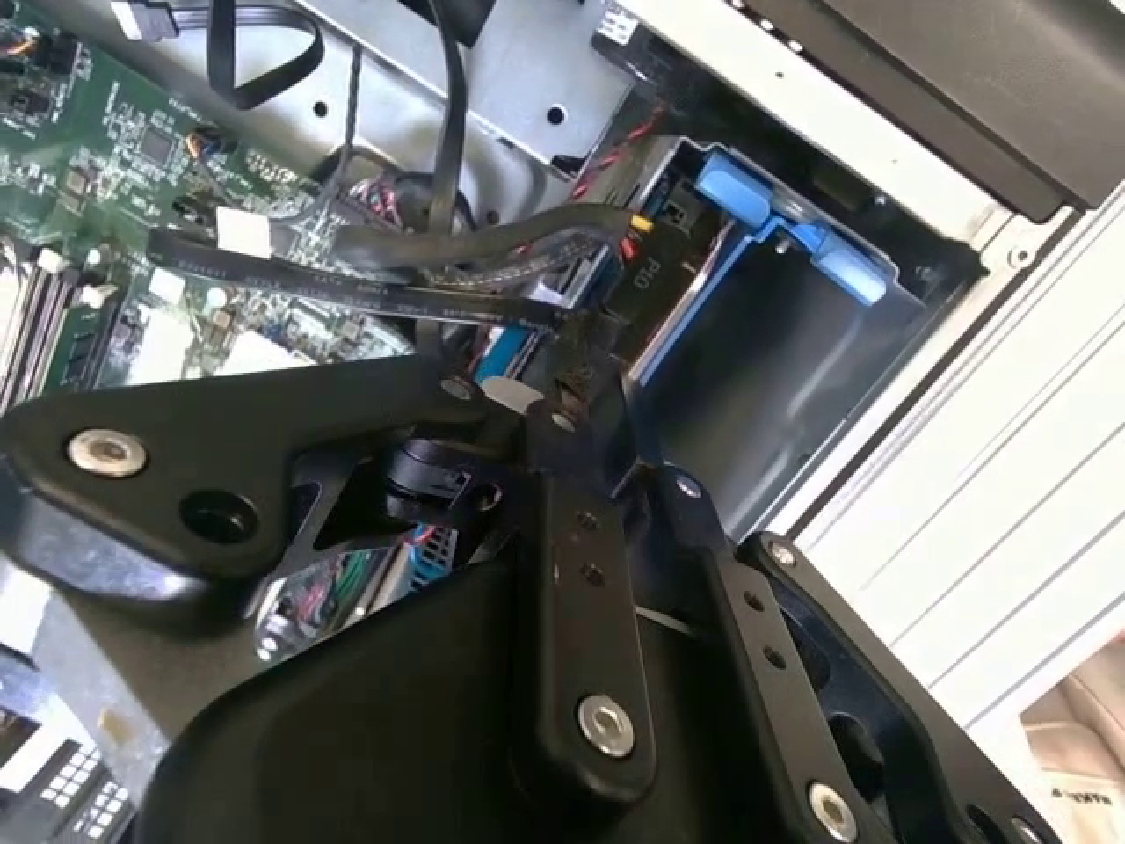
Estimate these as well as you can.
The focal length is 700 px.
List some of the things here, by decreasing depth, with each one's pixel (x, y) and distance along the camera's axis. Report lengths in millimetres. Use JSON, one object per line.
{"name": "black cable", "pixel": [322, 171], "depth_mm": 290}
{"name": "black cable", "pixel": [333, 183], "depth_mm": 284}
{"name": "green circuit board", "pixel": [95, 155], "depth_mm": 283}
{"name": "black ribbon cable", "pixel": [276, 87], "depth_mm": 241}
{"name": "black cable", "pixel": [449, 159], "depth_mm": 200}

